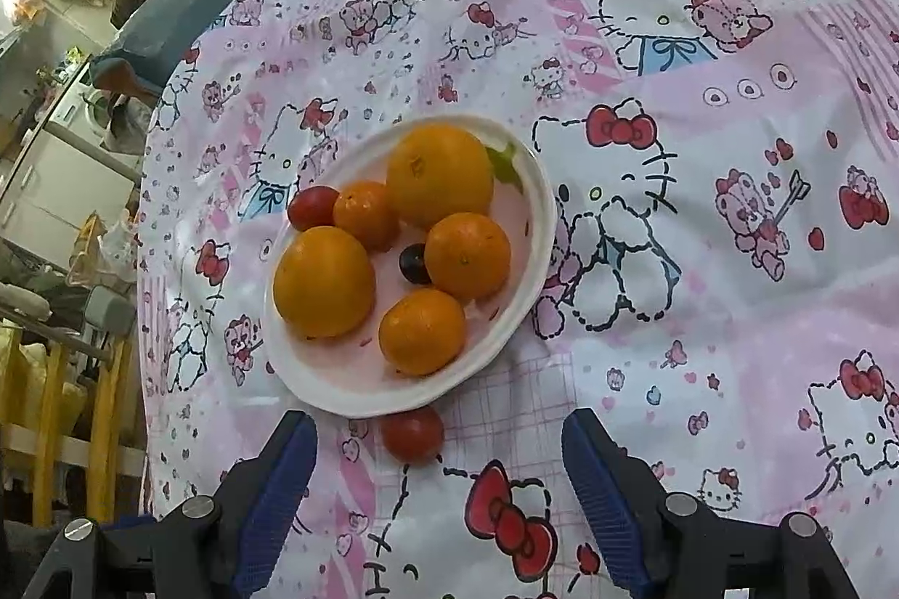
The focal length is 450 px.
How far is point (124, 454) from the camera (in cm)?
117.8
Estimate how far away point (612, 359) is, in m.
0.182
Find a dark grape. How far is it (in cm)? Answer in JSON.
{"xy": [414, 261], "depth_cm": 25.0}
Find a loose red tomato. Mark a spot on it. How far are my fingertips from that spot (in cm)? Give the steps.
Where the fingertips would meet: at (442, 427), depth: about 12.9 cm
Loose red tomato: at (412, 434), depth: about 20.5 cm
Forward = object depth - fingertip depth = 20.5 - 12.9 = 7.6 cm
Right of the fingertips: about -1.4 cm
Down from the fingertips: about 2.5 cm
Distance = sqrt(forward^2 + right^2 + down^2) = sqrt(7.6^2 + (-1.4)^2 + 2.5^2) = 8.1 cm
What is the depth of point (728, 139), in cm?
17.7
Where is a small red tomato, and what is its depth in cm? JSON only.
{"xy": [312, 207], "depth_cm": 28.4}
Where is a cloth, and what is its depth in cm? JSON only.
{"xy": [784, 256], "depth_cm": 15.5}
